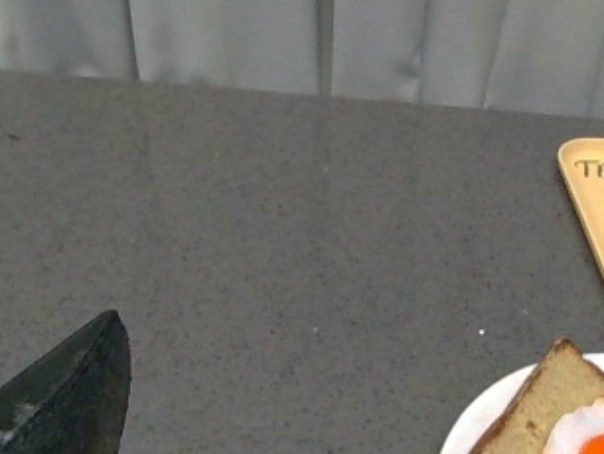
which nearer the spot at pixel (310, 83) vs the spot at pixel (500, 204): the spot at pixel (500, 204)
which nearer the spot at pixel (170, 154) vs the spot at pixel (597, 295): the spot at pixel (597, 295)
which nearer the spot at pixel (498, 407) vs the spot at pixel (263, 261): the spot at pixel (498, 407)
